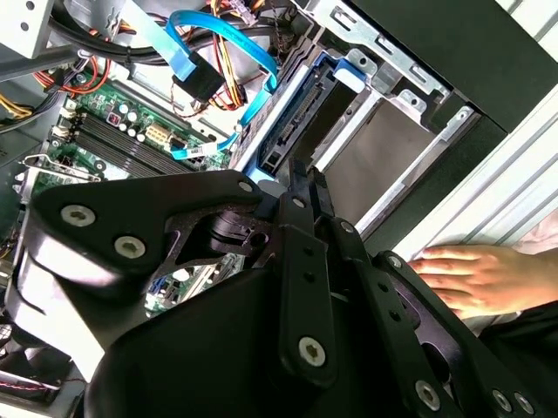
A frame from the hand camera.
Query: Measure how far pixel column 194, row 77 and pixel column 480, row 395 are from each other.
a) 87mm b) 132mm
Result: b)
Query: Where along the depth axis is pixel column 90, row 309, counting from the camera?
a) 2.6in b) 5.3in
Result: a)
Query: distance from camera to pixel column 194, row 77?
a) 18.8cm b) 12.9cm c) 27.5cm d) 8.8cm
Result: b)
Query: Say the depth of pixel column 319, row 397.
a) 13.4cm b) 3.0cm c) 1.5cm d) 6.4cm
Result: d)
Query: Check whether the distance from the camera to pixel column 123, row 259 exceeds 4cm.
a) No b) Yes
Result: b)
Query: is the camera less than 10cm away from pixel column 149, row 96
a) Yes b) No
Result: b)
